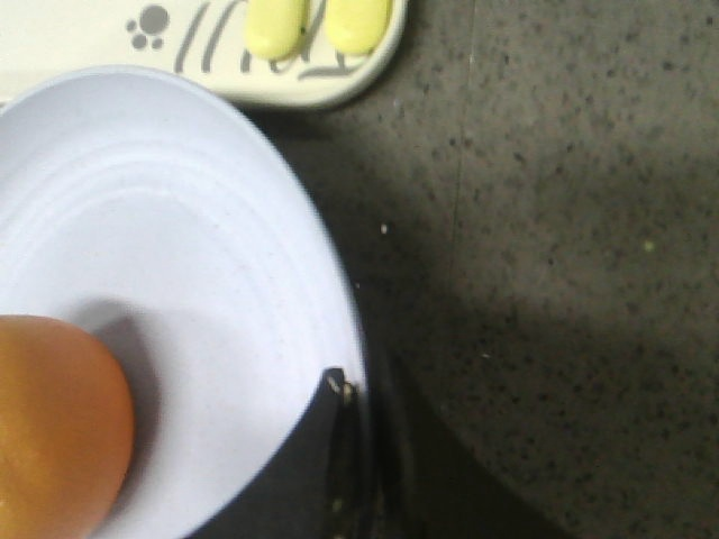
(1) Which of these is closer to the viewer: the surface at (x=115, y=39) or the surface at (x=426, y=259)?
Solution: surface at (x=426, y=259)
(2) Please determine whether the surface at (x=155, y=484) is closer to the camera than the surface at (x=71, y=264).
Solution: Yep.
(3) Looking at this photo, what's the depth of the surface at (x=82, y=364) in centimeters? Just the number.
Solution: 16.4
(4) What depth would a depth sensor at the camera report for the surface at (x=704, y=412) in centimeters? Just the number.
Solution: 15.1
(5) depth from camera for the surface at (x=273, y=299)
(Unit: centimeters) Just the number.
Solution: 15.8
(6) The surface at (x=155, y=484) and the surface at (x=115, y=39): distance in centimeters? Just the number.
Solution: 17.5
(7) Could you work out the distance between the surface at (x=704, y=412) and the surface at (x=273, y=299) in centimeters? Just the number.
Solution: 12.2
